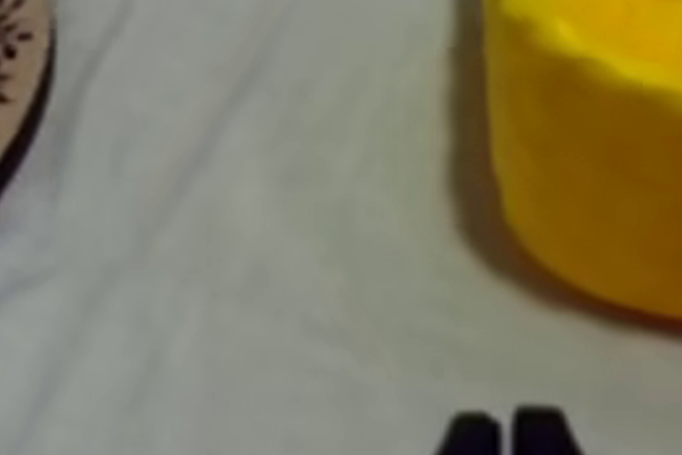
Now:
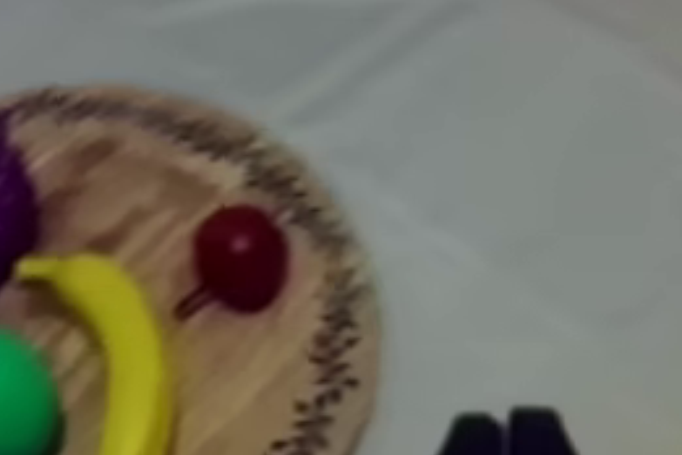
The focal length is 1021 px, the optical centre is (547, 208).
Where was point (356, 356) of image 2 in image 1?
[24, 14]
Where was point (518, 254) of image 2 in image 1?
out of view
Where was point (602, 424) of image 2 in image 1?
[328, 20]
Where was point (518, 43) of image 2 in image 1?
out of view
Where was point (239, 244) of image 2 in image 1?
out of view
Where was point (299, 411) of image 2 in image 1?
out of view
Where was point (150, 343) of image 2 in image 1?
out of view
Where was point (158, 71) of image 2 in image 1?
out of view
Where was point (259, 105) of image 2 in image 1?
out of view
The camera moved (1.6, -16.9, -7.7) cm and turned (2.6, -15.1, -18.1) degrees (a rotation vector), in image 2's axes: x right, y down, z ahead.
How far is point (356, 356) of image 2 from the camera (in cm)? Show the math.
In image 1: (24, 14)
Lens distortion: too large to triangulate
Depth ≈ 46.1 cm
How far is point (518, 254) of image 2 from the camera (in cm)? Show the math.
In image 1: out of view, so can't triangulate
Depth ≈ 53.8 cm
